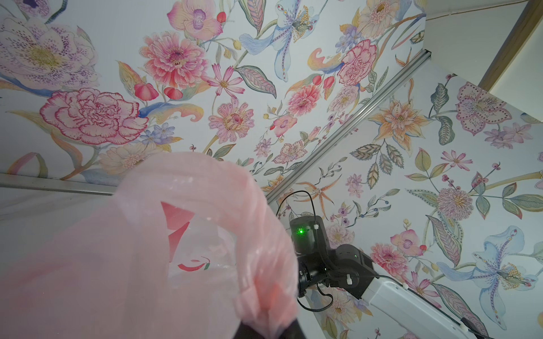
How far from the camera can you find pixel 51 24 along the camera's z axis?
276 millimetres

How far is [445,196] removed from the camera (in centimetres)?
65.9

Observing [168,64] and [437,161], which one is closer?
[168,64]

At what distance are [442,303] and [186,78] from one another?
97.5 centimetres

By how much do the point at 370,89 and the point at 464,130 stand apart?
0.34m

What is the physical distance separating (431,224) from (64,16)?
1031mm

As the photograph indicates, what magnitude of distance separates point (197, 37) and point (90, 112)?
0.25m

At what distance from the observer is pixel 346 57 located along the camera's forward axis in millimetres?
606

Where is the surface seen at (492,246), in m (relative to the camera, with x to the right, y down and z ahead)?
(0.679, 0.231, 0.579)

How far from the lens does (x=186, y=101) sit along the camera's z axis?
0.46 m

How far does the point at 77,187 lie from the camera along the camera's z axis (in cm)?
43.4

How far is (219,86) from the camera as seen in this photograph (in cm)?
47.4

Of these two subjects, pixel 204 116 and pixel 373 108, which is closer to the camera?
pixel 204 116

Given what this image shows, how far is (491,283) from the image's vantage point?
567mm

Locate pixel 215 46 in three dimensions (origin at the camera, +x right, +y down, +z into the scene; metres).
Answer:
(-0.114, -0.236, 0.405)

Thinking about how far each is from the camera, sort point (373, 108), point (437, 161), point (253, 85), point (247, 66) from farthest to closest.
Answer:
point (373, 108), point (437, 161), point (253, 85), point (247, 66)

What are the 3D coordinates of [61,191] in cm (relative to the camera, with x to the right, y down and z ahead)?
(-43.7, 5.2, 40.0)

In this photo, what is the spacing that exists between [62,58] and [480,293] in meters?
1.13

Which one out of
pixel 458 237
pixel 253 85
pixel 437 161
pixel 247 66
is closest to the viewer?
pixel 247 66

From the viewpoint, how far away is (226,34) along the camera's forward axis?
1.311ft

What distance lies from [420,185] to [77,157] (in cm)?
102.5

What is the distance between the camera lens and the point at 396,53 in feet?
2.31

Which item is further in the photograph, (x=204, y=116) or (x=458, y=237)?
(x=458, y=237)
